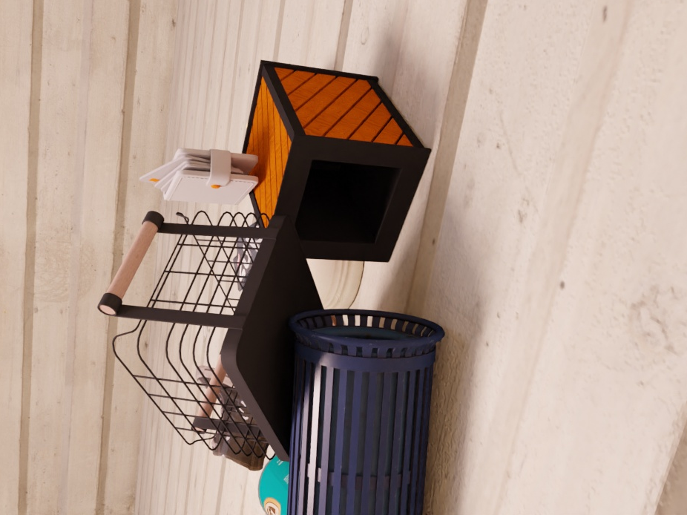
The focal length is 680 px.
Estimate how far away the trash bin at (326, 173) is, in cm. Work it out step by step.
Edges: (336, 70), (336, 260)
True size ≈ 20.7 cm
Apparent size = 260 − 70 = 190 px
Depth = focal length × true size ÷ apparent size = 680 × 20.7 ÷ 190 = 74.1 cm
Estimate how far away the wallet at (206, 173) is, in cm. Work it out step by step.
Edges: (141, 176), (258, 183)
True size ≈ 12.8 cm
Apparent size = √((258 − 141)² + (183 − 176)²) = 117 px
Depth = focal length × true size ÷ apparent size = 680 × 12.8 ÷ 117 = 74.4 cm
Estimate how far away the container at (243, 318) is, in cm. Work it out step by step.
Edges: (233, 214), (233, 454)
True size ≈ 23.5 cm
Apparent size = 454 − 214 = 240 px
Depth = focal length × true size ÷ apparent size = 680 × 23.5 ÷ 240 = 66.6 cm
